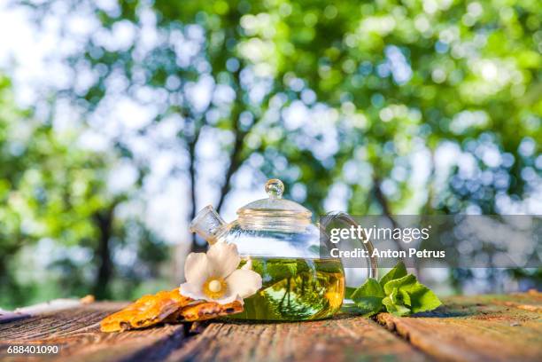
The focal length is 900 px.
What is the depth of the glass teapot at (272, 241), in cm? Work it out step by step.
Edge pixels: (191, 231), (364, 231)
Real span ≈ 12.6 cm
Span in pixels = 364 - 191 = 173 px
Depth = focal length * real span / span in pixels = 900 * 12.6 / 173 = 65.5 cm
